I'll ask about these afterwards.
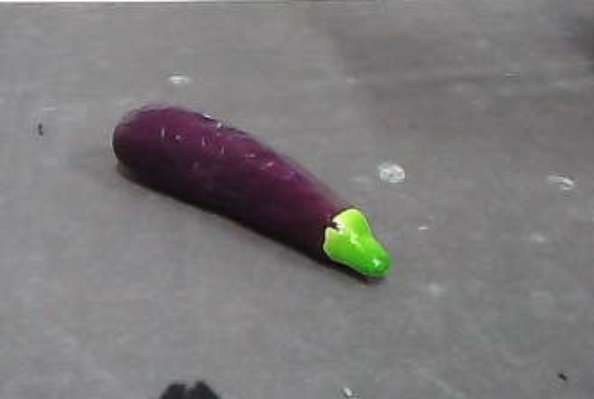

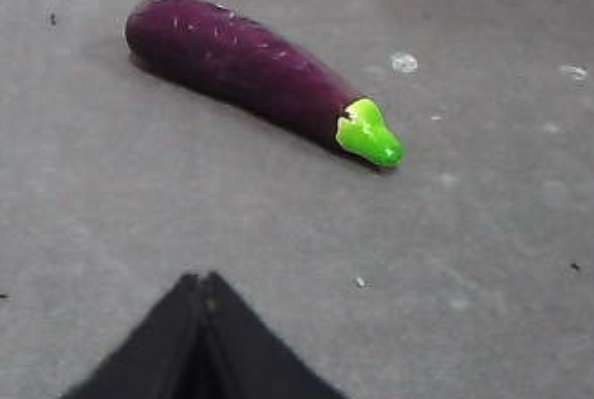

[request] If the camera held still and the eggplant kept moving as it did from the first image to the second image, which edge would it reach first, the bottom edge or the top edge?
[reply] the top edge
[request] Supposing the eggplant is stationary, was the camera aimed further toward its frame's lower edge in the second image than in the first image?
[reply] yes
